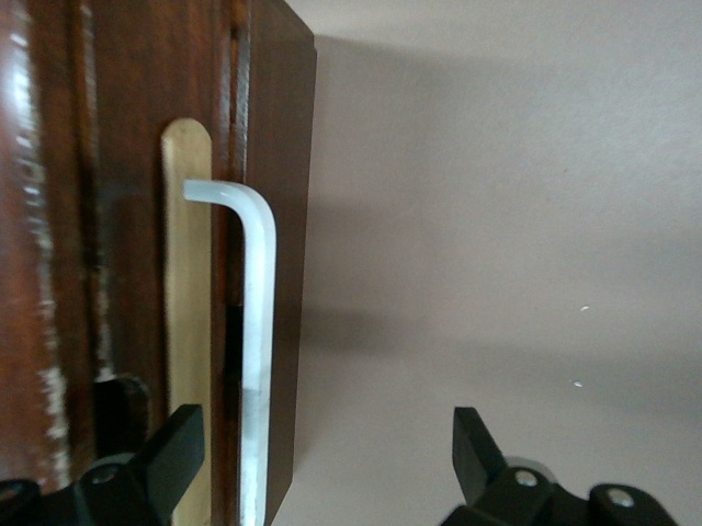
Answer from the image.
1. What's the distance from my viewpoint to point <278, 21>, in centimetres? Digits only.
20.8
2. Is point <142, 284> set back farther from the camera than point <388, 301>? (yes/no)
no
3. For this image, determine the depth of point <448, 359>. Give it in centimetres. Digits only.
30.7
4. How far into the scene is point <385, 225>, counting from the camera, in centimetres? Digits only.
29.6
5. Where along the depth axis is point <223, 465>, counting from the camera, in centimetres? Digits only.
20.3
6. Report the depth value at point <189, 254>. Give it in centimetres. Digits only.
15.7
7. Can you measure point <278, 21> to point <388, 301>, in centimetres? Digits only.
18.7
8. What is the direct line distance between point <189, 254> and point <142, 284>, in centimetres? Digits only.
2.1
